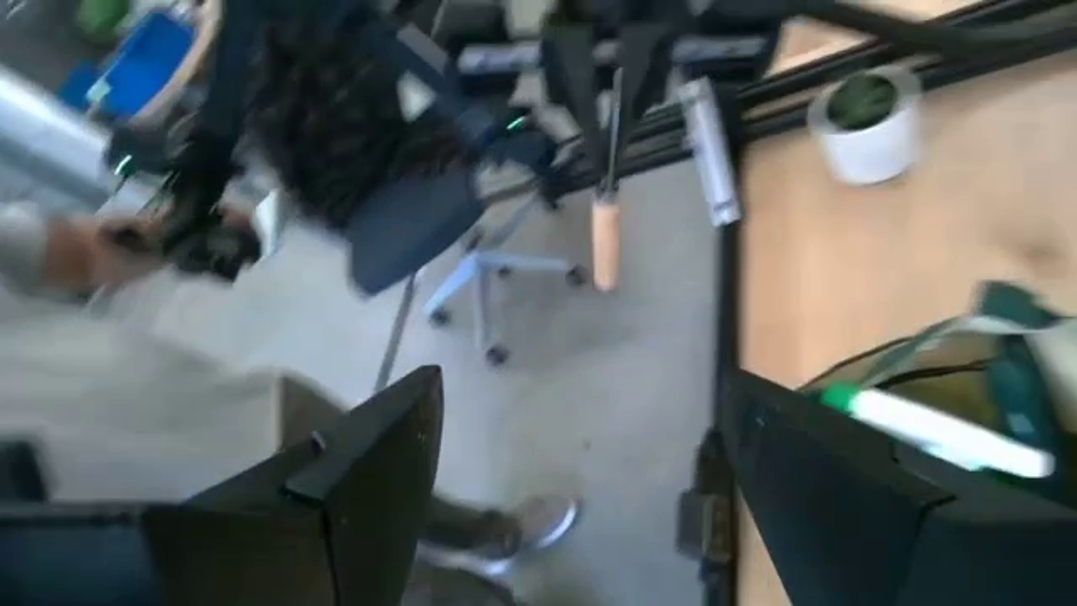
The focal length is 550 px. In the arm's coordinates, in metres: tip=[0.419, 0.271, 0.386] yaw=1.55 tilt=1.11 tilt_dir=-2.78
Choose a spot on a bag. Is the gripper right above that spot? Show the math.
Bag: at (985, 367)
Going straight down, the gripper lands at: (902, 599)
Gap right in the image ≈ 0.089 m
Gap up in the image ≈ 0.092 m
Image right, in the arm's axes = (cos(yaw), sin(yaw)) = (cos(1.55), sin(1.55)) = (0.021, 1.000)
Image up, in the arm's axes = (-sin(yaw), cos(yaw)) = (-1.000, 0.021)
Move = gap right · image right + gap up · image up = 0.089 · (0.021, 1.000) + 0.092 · (-1.000, 0.021) = (-0.090, 0.091) m
New position = tip + move = (0.419, 0.271) + (-0.090, 0.091) = (0.329, 0.362) m
Length of the move = √((-0.090)² + 0.091²) = 0.128 m
Lined up (within 0.02 m)? 0.128 ≥ 0.02, so no
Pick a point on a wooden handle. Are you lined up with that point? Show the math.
Wooden handle: at (603, 209)
Going straight down, the gripper lands at: (902, 599)
Gap right in the image ≈ -0.057 m
Gap up in the image ≈ 0.183 m
Image right, in the arm's axes = (cos(yaw), sin(yaw)) = (cos(1.55), sin(1.55)) = (0.021, 1.000)
Image up, in the arm's axes = (-sin(yaw), cos(yaw)) = (-1.000, 0.021)
Move = gap right · image right + gap up · image up = -0.057 · (0.021, 1.000) + 0.183 · (-1.000, 0.021) = (-0.184, -0.053) m
New position = tip + move = (0.419, 0.271) + (-0.184, -0.053) = (0.235, 0.218) m
Length of the move = √((-0.184)² + (-0.053)²) = 0.191 m
Lined up (within 0.02 m)? 0.191 ≥ 0.02, so no
